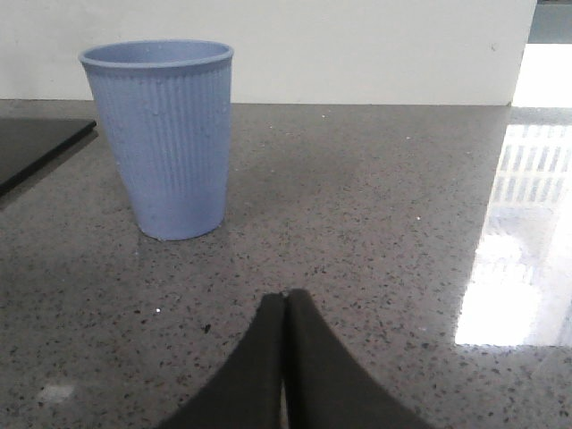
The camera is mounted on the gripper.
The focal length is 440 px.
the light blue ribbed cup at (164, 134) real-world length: 12.5 centimetres
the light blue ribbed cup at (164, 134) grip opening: 6.8 centimetres
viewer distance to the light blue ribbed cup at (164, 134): 23.1 centimetres
